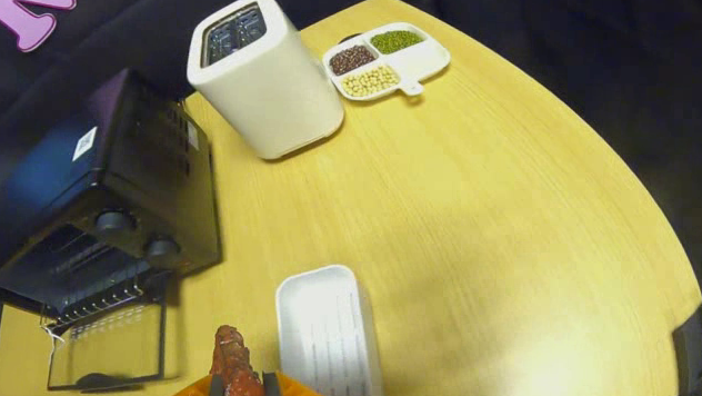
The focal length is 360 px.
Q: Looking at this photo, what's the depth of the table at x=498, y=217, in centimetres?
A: 32.3
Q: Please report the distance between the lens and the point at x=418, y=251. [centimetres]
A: 33.1
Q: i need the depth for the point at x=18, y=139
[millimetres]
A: 597
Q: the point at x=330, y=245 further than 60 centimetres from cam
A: Nope.
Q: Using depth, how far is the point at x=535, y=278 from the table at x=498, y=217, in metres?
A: 0.074
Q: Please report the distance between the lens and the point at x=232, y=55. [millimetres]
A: 320
